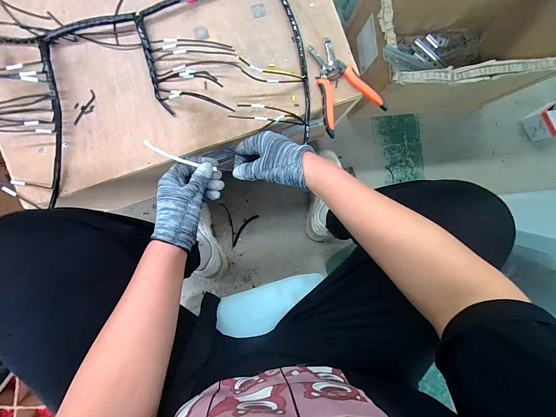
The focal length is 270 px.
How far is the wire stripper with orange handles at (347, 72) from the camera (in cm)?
47.6
